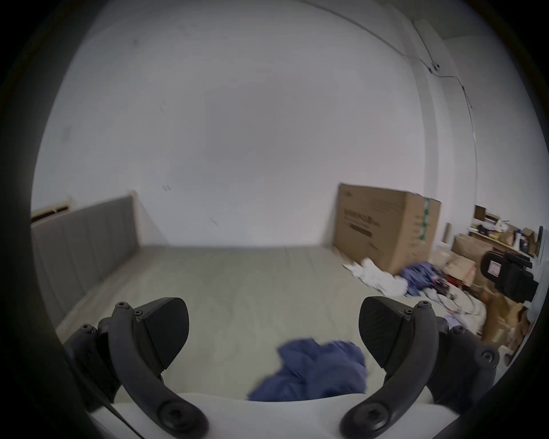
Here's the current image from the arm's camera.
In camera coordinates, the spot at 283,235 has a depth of 1172 mm.
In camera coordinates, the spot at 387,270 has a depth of 714 mm.
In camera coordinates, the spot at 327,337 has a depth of 411 mm.
